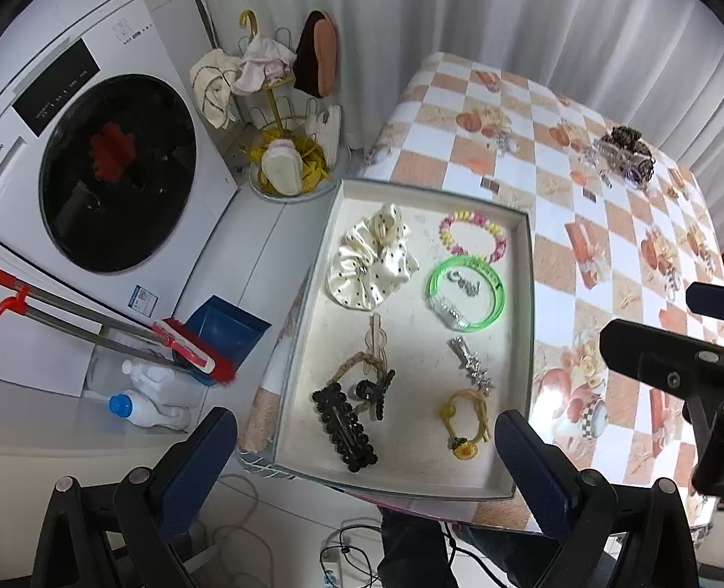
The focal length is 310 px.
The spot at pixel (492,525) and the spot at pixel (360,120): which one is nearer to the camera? The spot at pixel (492,525).
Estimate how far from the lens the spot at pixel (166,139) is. About 0.621 m.
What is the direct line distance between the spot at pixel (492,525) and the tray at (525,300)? About 0.226 m.
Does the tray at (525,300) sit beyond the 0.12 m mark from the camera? Yes.
